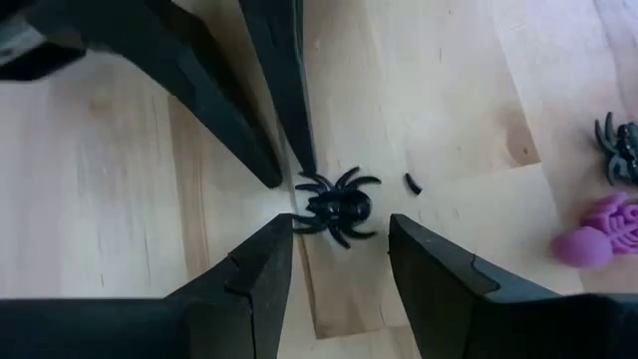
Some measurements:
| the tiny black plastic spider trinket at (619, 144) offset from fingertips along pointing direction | 0.6 cm. |
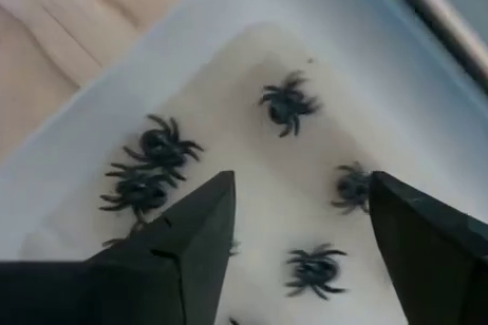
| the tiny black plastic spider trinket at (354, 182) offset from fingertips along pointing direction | 6.2 cm. |
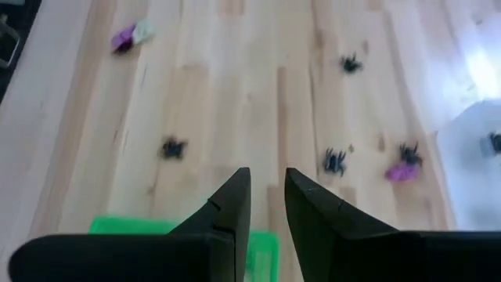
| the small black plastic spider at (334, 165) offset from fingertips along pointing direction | 16.4 cm. |
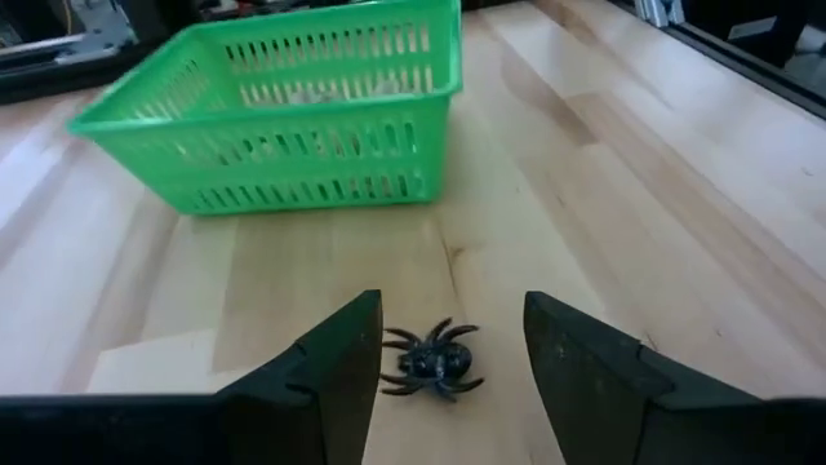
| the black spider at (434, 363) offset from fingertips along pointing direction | 1.1 cm. |
